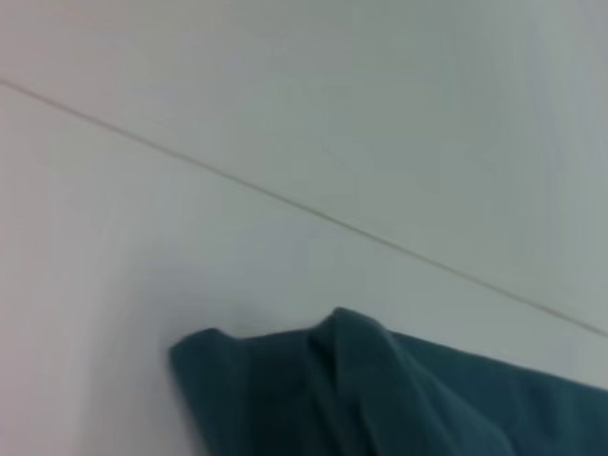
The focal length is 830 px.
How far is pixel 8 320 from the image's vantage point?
241 mm

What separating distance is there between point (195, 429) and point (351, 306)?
95 millimetres

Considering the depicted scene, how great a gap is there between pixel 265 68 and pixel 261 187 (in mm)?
82

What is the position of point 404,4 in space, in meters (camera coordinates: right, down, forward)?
(0.066, -0.146, 0.544)

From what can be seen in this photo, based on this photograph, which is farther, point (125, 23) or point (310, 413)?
point (125, 23)

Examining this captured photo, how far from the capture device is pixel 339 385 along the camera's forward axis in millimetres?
284

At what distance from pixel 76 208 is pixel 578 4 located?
2.099 ft

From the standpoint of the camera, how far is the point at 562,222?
0.48m

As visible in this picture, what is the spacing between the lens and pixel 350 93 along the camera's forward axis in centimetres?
43.2

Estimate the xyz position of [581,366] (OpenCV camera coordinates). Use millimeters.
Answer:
(136, 68, 400)

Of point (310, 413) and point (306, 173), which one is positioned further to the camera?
point (306, 173)

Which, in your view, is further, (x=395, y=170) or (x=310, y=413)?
(x=395, y=170)

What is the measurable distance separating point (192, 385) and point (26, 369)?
0.165ft

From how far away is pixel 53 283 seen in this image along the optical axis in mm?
257

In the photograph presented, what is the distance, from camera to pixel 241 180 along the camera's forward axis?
33.7 centimetres

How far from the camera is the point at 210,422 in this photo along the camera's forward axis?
25.6cm

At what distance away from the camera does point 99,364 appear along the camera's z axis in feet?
0.82
